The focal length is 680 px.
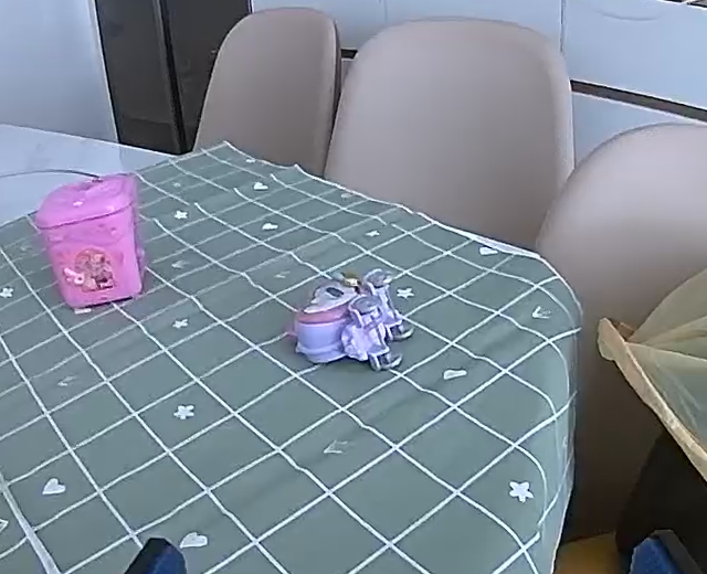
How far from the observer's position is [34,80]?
2077mm

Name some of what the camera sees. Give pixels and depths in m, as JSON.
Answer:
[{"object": "pink tin", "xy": [90, 241], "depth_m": 0.518}, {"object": "purple toy vehicle", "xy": [352, 323], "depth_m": 0.439}]

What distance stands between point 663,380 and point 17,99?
224.4 centimetres

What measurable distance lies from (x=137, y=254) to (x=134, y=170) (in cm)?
34.9

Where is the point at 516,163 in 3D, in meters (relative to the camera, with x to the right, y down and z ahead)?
(0.263, -0.206, 1.082)

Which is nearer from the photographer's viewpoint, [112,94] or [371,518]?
[371,518]

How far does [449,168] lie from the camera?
3.710 ft

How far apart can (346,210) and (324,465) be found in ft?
1.163

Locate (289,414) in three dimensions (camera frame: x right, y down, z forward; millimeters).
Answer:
(-40, 79, 416)

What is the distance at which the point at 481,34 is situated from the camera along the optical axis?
3.534 feet

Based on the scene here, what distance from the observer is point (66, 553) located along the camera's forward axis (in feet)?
1.069

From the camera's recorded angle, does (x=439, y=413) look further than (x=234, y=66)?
No

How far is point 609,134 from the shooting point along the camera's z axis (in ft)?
3.758

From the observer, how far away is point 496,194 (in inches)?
43.84

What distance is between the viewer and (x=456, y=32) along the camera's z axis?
1.091 meters

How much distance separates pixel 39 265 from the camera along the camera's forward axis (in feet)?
2.090

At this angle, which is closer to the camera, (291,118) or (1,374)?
(1,374)

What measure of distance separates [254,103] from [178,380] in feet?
3.401
